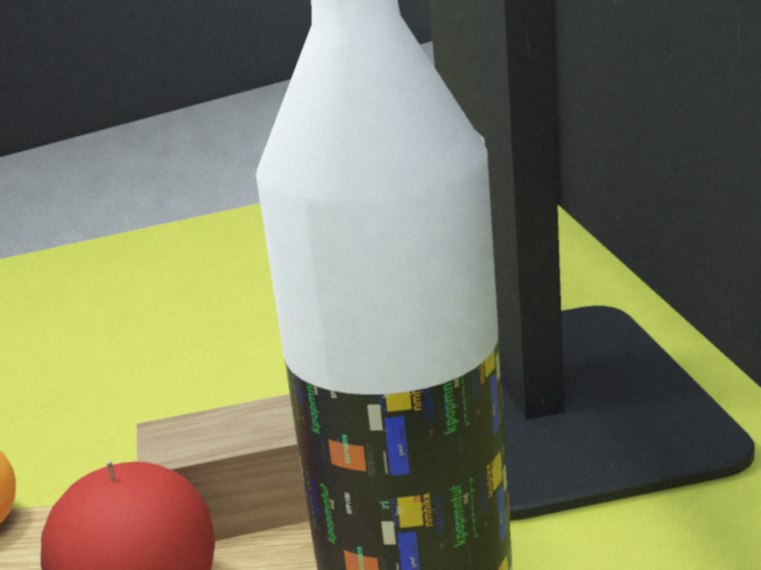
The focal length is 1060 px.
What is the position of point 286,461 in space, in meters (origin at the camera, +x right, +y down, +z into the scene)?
(-0.050, 0.095, 0.570)

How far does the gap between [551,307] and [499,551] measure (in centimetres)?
20.2

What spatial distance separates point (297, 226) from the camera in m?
0.38

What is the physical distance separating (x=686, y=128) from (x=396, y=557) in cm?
20.7

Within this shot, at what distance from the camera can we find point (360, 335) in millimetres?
387

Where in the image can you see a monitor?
(648, 189)

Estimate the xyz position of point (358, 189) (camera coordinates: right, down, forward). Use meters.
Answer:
(-0.008, -0.033, 0.365)

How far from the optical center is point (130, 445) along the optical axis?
68.5 centimetres

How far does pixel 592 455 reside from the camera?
1.984ft

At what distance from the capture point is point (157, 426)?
59.9cm

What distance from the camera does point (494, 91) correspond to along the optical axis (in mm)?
592

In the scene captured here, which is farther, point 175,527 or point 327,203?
point 175,527

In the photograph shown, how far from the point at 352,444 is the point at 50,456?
34.2 centimetres

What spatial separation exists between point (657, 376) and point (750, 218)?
30.6 cm

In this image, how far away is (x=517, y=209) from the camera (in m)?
0.59

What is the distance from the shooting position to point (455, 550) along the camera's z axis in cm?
43.0

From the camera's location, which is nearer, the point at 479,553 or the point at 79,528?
the point at 479,553

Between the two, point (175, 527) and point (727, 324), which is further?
point (175, 527)
